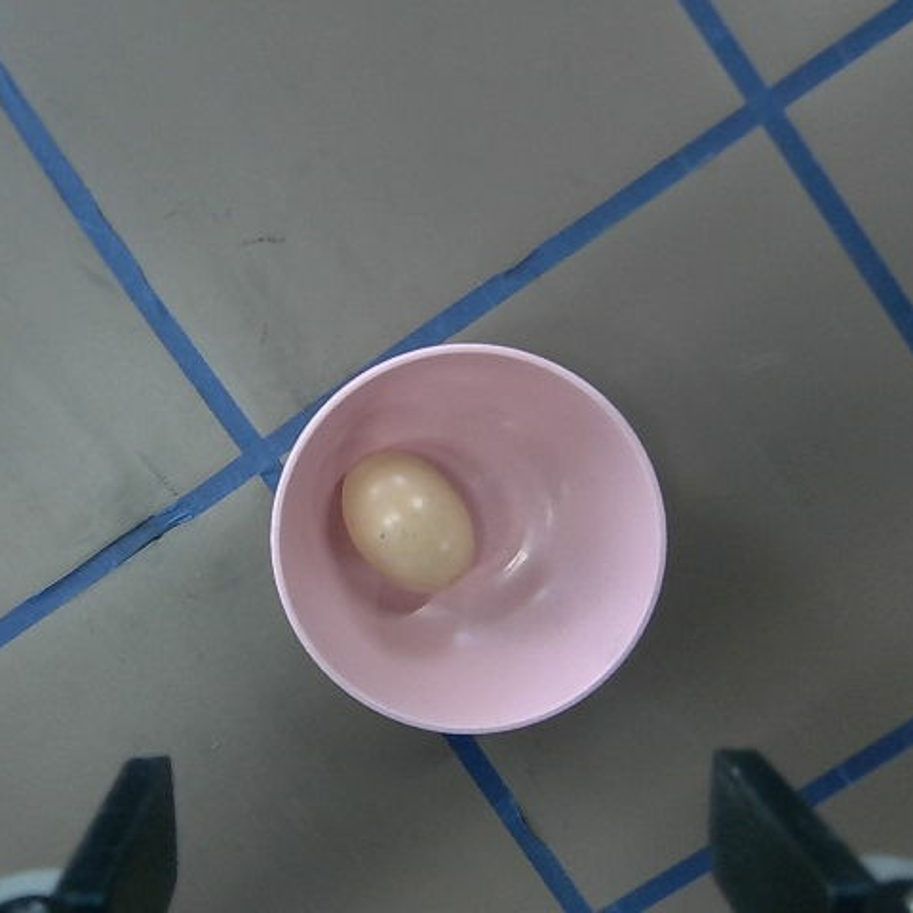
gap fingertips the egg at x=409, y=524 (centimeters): 17
